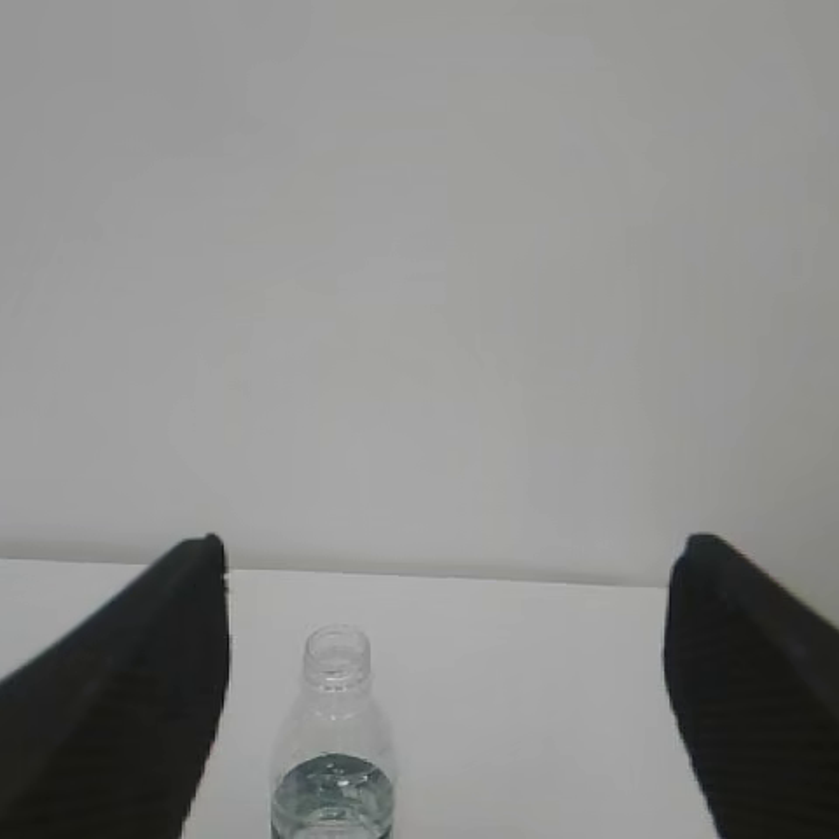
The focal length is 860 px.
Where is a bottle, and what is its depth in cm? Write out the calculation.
Pixel: (338, 734)
Endpoints: (280, 732), (388, 732)
Span in the image = 388 - 280 = 108 px
Real span ≈ 5.1 cm
Depth = focal length × real span / span in the image = 860 × 5.1 / 108 = 40.6 cm
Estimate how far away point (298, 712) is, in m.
0.396
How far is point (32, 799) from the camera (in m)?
0.067
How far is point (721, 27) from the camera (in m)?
0.539
